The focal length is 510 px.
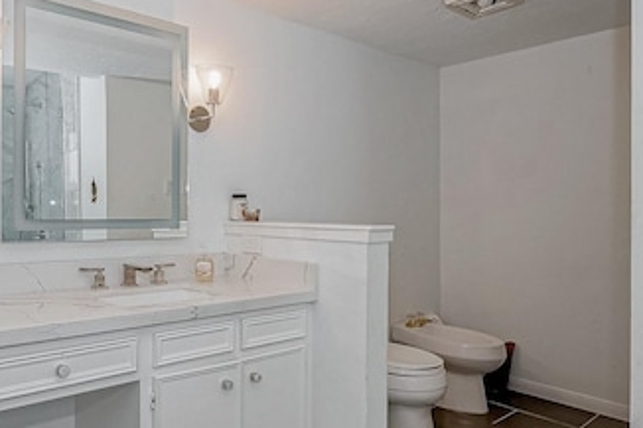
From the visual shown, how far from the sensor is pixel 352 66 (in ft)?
11.0

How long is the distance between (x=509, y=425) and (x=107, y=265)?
2.46 m

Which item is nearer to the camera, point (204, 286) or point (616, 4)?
point (204, 286)

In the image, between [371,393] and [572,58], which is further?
[572,58]

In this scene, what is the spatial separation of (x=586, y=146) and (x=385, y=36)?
1407 mm

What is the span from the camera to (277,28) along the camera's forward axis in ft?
9.35

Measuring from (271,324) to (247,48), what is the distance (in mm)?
1496

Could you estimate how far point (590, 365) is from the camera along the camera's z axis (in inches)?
141

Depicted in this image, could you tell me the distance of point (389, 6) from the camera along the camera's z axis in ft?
9.20

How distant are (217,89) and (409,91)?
1822 millimetres

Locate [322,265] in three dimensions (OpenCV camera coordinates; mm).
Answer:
(-21, 207, 2205)

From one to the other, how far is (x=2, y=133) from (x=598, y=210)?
11.0ft

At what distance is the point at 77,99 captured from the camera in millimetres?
1954

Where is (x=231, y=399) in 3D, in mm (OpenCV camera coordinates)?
(-352, 680, 1912)

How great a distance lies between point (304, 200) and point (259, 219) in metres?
0.45

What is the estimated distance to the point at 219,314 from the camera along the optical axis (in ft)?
6.07

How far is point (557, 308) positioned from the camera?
369 centimetres

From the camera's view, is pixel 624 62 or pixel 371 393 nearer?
pixel 371 393

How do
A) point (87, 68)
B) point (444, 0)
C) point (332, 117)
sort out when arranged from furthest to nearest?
point (332, 117) → point (444, 0) → point (87, 68)

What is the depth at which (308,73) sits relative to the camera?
3069mm

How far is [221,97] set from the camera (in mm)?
2456

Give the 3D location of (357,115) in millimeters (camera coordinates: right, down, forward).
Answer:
(205, -664, 3430)

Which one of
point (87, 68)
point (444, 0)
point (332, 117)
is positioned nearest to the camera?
point (87, 68)
